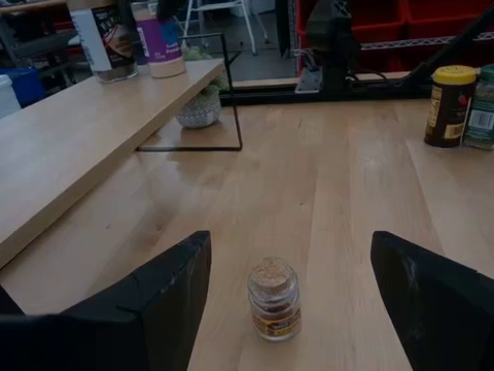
Input: Along the approach direction, how far is the small cork-topped jar near (x=273, y=284) past the fingertips? Give it in cm. Tell me briefly.
Output: 10.5 cm forward.
Input: I need to point straight at the small cork-topped jar near (x=273, y=284). How much left/right, how much up/down? Give it in cm. Reply in plain English.
Output: 0.3 cm to the left and 9.1 cm down in the gripper frame.
Input: Aligning with the tan-lidded jar near (x=106, y=40). Lateral correction? Vertical correction? Give it in cm. Reply in plain English.
Output: 20.4 cm to the left and 8.8 cm up, then it's aligned.
